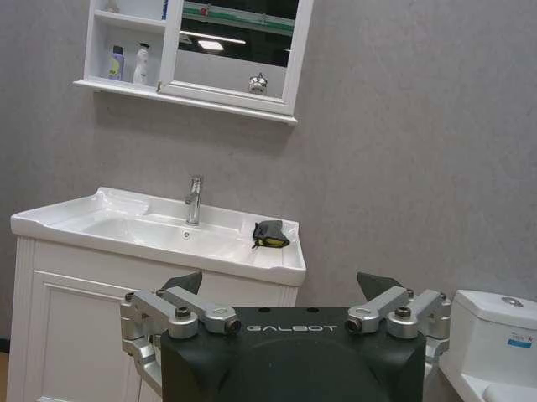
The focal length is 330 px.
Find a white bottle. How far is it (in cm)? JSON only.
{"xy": [143, 56], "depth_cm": 115.6}
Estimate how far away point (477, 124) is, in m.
1.199
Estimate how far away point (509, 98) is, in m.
1.176
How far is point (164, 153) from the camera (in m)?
1.280
